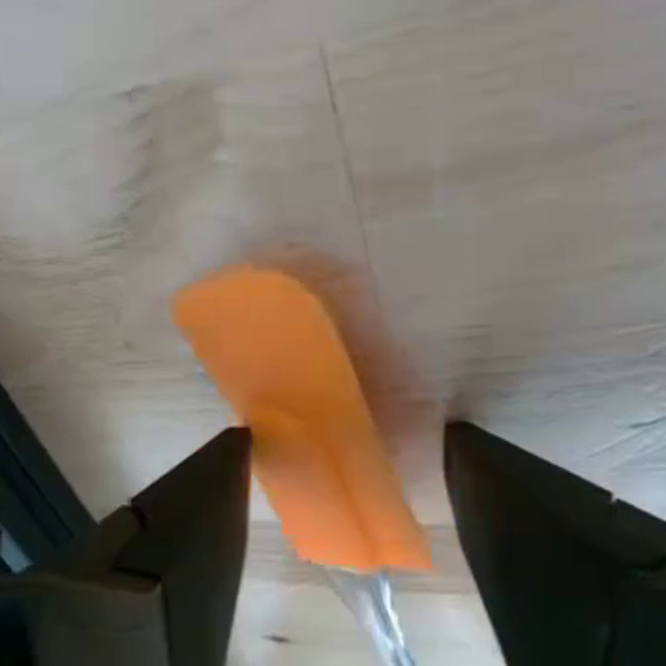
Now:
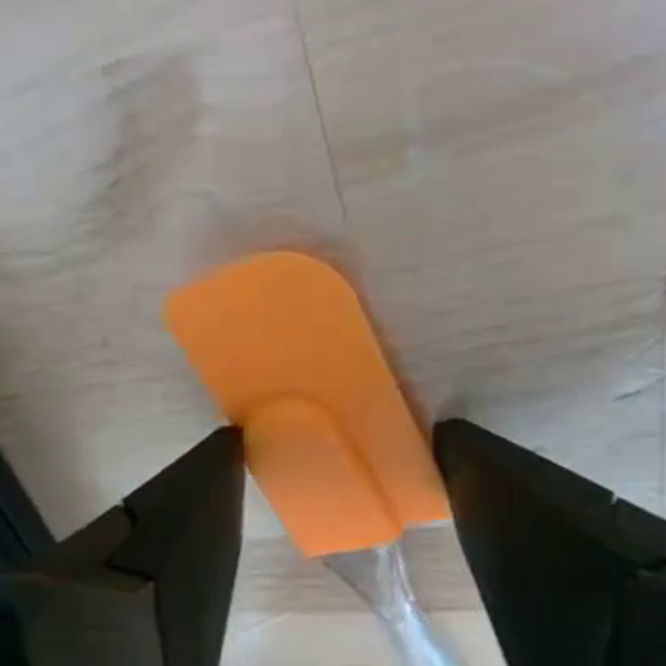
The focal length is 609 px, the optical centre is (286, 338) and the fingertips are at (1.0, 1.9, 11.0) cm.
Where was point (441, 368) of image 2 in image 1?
[455, 388]
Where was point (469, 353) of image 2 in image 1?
[483, 377]
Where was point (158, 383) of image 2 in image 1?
[179, 383]
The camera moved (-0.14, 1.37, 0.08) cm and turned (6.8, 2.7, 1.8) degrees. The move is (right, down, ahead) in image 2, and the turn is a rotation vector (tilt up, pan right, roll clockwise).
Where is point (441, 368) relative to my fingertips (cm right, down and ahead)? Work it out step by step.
Match in image 1: (455, 388)
Lens distortion: small
Without the rotation = (455, 388) rotated by (-6.8, -2.7, -1.8) degrees = (430, 456)
Shift in y = 456 − 368 = 88 px
Pixels from centre = 456 − 338 = 118 px
Depth = (focal length × move down − pixels from centre × move ahead) ÷ shift = (609 × 1.37 − 118 × 0.08) ÷ 88 = (834.33 − 9.44) ÷ 88 = 824.89 ÷ 88 = 9.4 cm
Right of the camera = (x − centre x) × depth ÷ focal length = (441 − 286) × 9.4 ÷ 609 = 2.4 cm
Down from the camera = (y − centre y) × depth ÷ focal length = (368 − 338) × 9.4 ÷ 609 = 0.5 cm
Offset = (right, down, depth) − fingertips = (2.4, 0.5, 9.4) − (1.0, 1.9, 11.0) = (1.4, -1.4, -1.6) cm
Between the fingers? no
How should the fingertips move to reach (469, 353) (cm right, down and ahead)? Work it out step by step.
Match in image 1: (483, 377)
Lens distortion: small
Without the rotation = (483, 377) rotated by (-6.8, -2.7, -1.8) degrees = (457, 444)
Shift in y = 444 − 353 = 91 px
Pixels from centre = 444 − 338 = 106 px
Depth = (focal length × move down − pixels from centre × move ahead) ÷ shift = (609 × 1.37 − 106 × 0.08) ÷ 91 = (834.33 − 8.48) ÷ 91 = 825.85 ÷ 91 = 9.1 cm
Right of the camera = (x − centre x) × depth ÷ focal length = (469 − 286) × 9.1 ÷ 609 = 2.7 cm
Down from the camera = (y − centre y) × depth ÷ focal length = (353 − 338) × 9.1 ÷ 609 = 0.2 cm
Offset = (right, down, depth) − fingertips = (2.7, 0.2, 9.1) − (1.0, 1.9, 11.0) = (1.7, -1.7, -1.9) cm
Between the fingers? no
